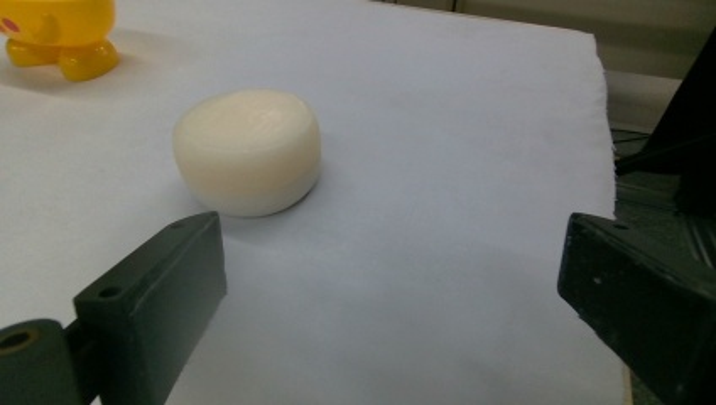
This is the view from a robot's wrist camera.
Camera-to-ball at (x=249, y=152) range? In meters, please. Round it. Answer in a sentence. The camera depth at the ball at (x=249, y=152) is 0.15 m.
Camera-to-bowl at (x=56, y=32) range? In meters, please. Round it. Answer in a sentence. The camera depth at the bowl at (x=56, y=32) is 0.25 m.
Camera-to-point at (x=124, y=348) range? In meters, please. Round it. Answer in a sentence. The camera depth at the point at (x=124, y=348) is 0.06 m.
